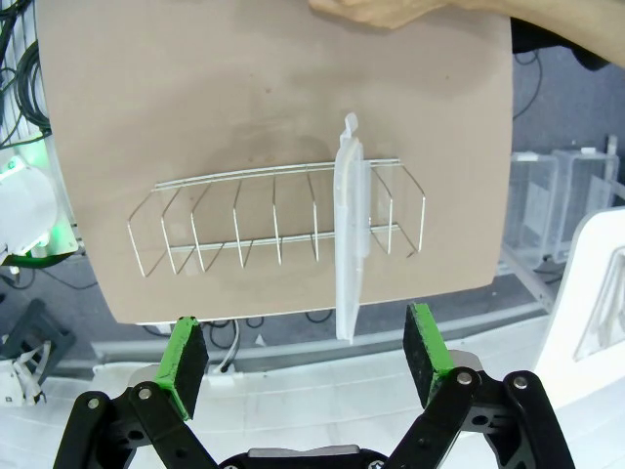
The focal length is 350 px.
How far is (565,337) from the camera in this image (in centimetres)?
60.9

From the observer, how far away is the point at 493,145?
0.402 meters

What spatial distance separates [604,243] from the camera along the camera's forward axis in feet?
1.698

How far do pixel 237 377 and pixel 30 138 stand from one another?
4.812ft

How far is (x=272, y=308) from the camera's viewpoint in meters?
0.493

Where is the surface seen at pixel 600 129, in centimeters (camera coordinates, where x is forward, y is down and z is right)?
(118.3, -50.5, 128.3)

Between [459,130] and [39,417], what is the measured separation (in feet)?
8.196

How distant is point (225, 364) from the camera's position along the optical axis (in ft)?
5.522

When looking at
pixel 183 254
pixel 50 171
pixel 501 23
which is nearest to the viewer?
pixel 501 23

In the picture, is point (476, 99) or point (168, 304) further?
point (168, 304)

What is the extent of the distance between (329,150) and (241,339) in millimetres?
1415

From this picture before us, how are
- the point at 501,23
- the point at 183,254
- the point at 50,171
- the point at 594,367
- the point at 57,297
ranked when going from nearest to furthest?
the point at 501,23
the point at 183,254
the point at 50,171
the point at 594,367
the point at 57,297

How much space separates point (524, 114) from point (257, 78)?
122.9cm

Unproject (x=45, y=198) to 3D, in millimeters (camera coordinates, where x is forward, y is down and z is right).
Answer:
(516, -78, -499)

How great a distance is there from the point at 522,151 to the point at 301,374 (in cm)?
140.5

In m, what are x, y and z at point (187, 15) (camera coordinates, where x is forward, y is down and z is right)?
(0.326, -0.254, -0.145)

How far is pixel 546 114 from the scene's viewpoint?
1.159 meters

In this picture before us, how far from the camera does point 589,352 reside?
0.647 metres

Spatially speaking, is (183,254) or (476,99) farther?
(183,254)

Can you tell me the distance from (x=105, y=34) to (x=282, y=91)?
235 mm

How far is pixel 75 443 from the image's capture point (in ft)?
0.223

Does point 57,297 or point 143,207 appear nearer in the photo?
point 143,207

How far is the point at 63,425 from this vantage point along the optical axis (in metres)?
1.474
